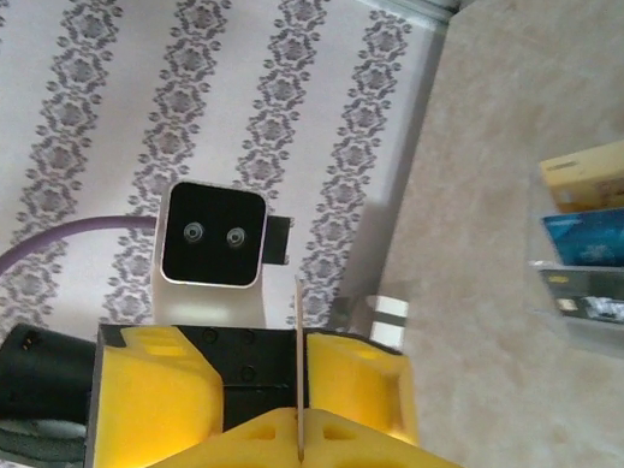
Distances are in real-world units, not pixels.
Q1. How far do you reckon the point at (x=487, y=197) is from the point at (x=504, y=326)? Roughly is fine.
A1. 140 mm

Q2. How far does the point at (x=487, y=197) lie from the point of view of this shot? Roughly is fine.
A2. 492 mm

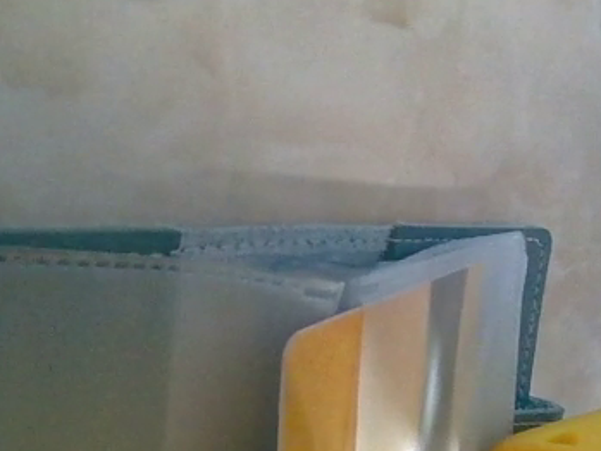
Q3. How far do you reckon the point at (x=508, y=145) is from the point at (x=574, y=295)? Roughly is fine.
A3. 60 mm

Q4. How far does the point at (x=42, y=67) lie from the point of view of this shot? Roughly is fine.
A4. 70 mm

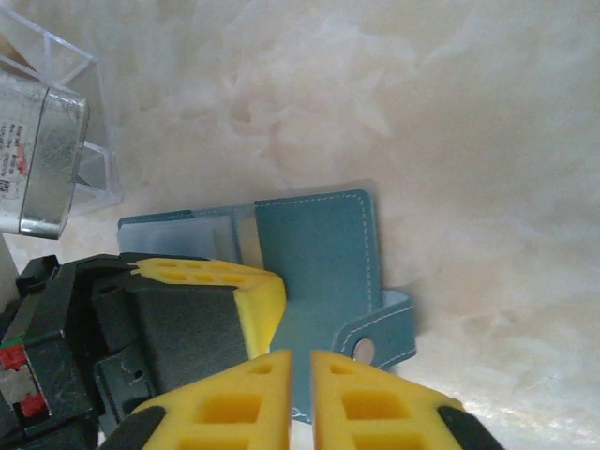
Q5. How far do you reckon the point at (x=418, y=254) is from the point at (x=255, y=310)? Roughly is fine.
A5. 66 mm

Q6. How far does the point at (x=541, y=395) lie from the point of view of this shot? Roughly is fine.
A6. 124 mm

